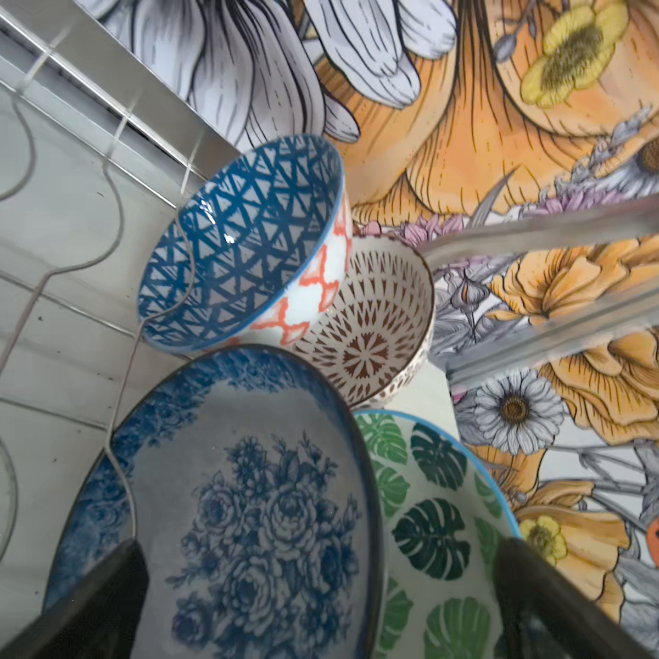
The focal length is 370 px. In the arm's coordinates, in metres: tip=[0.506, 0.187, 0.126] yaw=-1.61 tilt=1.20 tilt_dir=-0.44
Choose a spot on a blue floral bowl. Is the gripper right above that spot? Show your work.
Blue floral bowl: pixel (241, 454)
Where the gripper would land: (316, 560)
Gap right in the image ≈ 0.010 m (measured parallel to the ground, though from here the point appears left of the landing spot)
Gap up in the image ≈ 0.040 m
Image right, in the arm's axes = (cos(yaw), sin(yaw)) = (cos(-1.61), sin(-1.61)) = (-0.039, -0.999)
Image up, in the arm's axes = (-sin(yaw), cos(yaw)) = (0.999, -0.039)
Move = gap right * image right + gap up * image up = 0.010 * (-0.039, -0.999) + 0.040 * (0.999, -0.039) = (0.040, -0.012) m
Goal = tip + move = (0.506, 0.187) + (0.040, -0.012) = (0.546, 0.175) m
Length of the move = sqrt(0.040^2 + (-0.012)^2) = 0.042 m
Lined up (within 0.02 m)? 0.042 >= 0.02, so no
